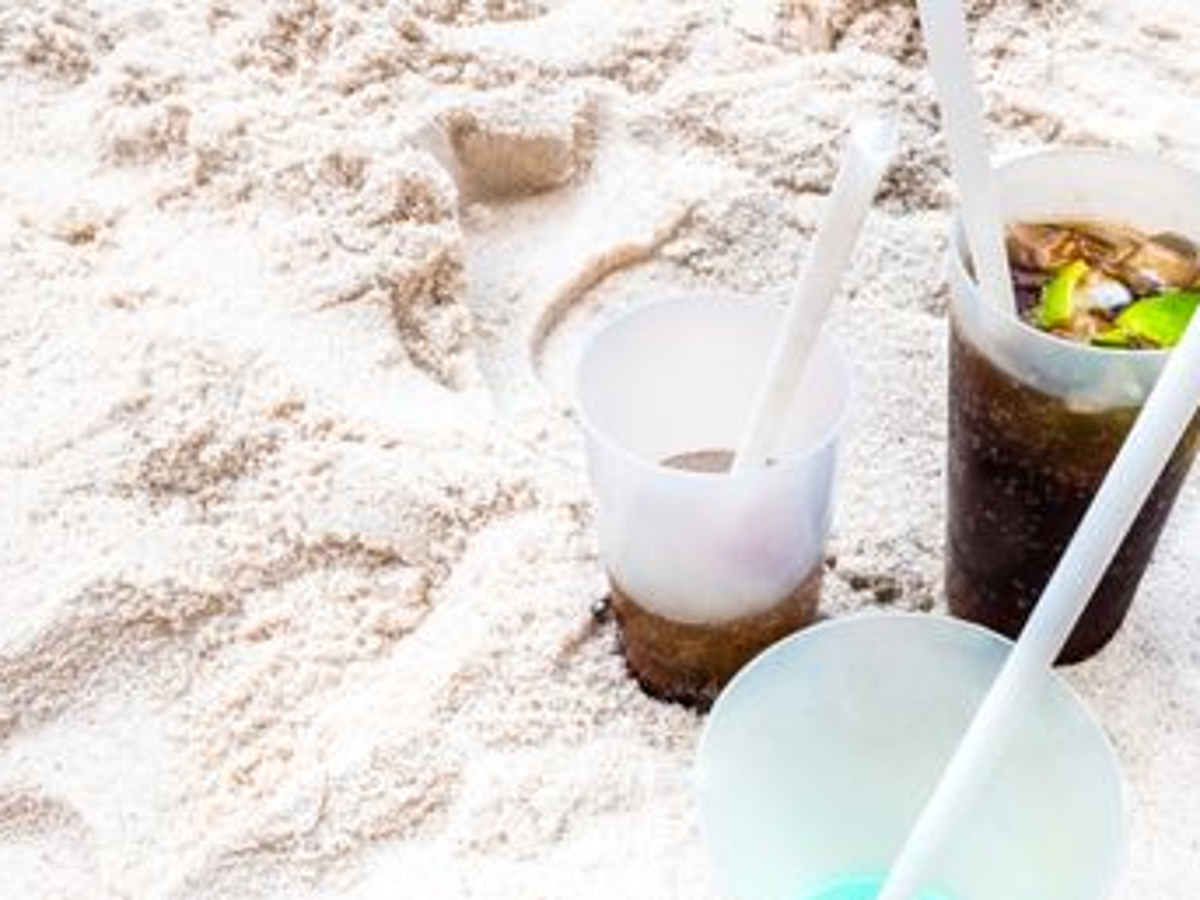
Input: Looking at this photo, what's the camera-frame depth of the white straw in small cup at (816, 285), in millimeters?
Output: Maybe 506 mm.
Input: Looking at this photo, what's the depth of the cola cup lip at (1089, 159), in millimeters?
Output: Maybe 583 mm.
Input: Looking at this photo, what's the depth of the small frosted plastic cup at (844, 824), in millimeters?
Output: Maybe 547 mm.
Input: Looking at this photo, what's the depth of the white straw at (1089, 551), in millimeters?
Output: Maybe 463 mm.
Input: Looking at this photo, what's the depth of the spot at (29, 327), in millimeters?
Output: Maybe 655 mm.
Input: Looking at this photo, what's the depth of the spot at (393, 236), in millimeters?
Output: Maybe 686 mm.
